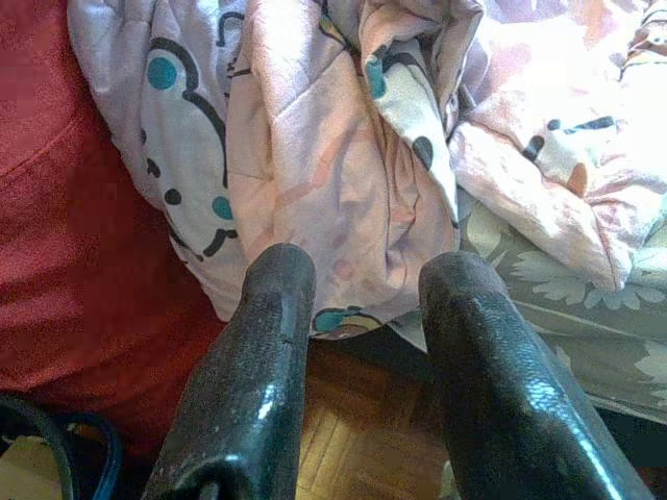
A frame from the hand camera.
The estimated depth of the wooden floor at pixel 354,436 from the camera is 649 mm.
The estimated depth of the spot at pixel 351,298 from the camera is 367 mm.
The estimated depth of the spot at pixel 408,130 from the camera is 291 mm.
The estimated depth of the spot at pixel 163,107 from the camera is 381 mm.
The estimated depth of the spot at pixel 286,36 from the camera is 303 mm.
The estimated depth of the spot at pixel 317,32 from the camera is 313 mm.
